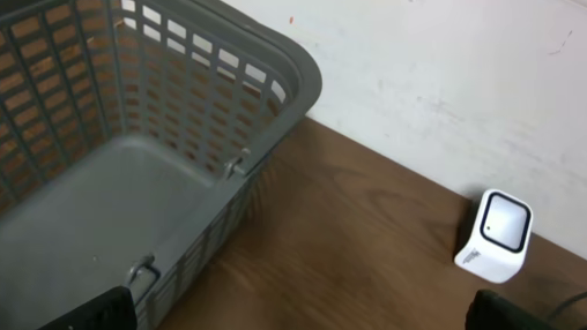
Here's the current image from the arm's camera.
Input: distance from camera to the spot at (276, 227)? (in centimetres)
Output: 56.4 cm
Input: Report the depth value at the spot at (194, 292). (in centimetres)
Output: 47.9 cm
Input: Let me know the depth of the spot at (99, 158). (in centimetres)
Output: 53.0 cm
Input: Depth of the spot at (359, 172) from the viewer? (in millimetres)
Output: 669 mm
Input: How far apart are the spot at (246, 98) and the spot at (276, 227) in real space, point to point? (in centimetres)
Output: 22.4 cm
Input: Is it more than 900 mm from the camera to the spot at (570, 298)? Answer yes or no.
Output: no
